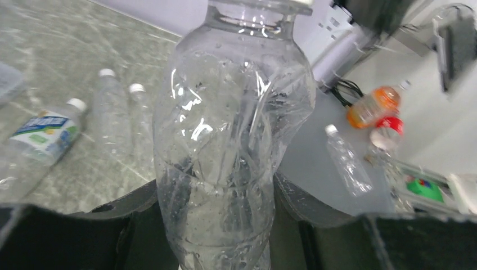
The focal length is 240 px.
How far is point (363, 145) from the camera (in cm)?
79.6
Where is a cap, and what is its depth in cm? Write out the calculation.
Position in the image: (76, 102)
Endpoints: (70, 99), (85, 108)
Size in the image = sqrt((85 - 70)^2 + (108 - 99)^2) = 17 px
Physical size ≈ 3.7 cm
Distance from the camera = focal length * physical size / size in the image = 240 * 3.7 / 17 = 52.2 cm
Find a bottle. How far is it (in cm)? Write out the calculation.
Position in the image: (376, 105)
Endpoints: (372, 91), (386, 115)
Size in the image = sqrt((386 - 372)^2 + (115 - 91)^2) = 28 px
Physical size ≈ 8.6 cm
Distance from the camera = focal length * physical size / size in the image = 240 * 8.6 / 28 = 73.7 cm
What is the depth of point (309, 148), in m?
0.70
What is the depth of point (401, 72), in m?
1.02
